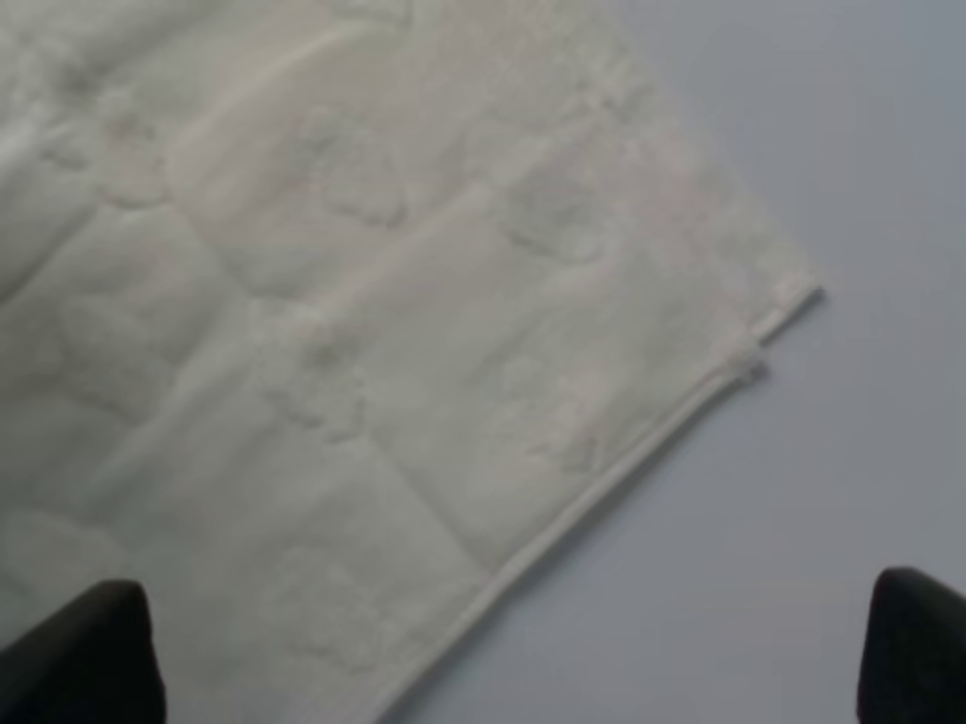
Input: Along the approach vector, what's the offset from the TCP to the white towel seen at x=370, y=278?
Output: Around 0.161 m forward.
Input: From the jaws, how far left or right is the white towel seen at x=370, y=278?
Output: Something like 0.032 m left.
